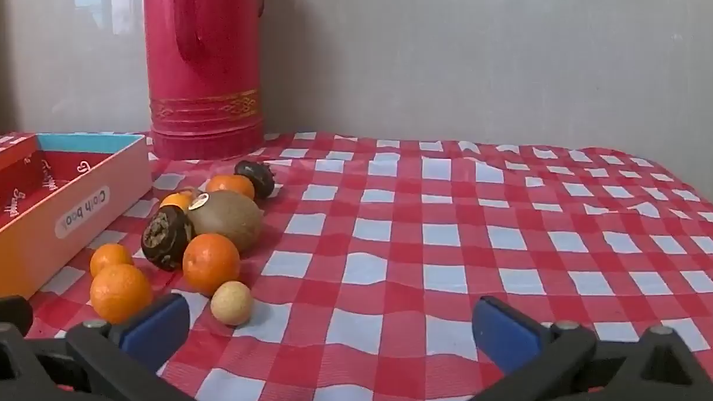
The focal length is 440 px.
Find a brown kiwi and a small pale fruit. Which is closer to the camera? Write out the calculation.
Brown kiwi: at (222, 211), depth ≈ 30.5 cm
Small pale fruit: at (232, 301), depth ≈ 23.8 cm
Comparison: 23.8 < 30.5
Closer to the camera: small pale fruit
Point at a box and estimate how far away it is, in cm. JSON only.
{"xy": [20, 227], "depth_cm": 24.2}
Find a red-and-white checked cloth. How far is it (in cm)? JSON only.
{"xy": [372, 262], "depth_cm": 31.2}
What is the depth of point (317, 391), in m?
0.20
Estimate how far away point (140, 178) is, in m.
0.41
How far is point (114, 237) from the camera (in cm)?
34.1
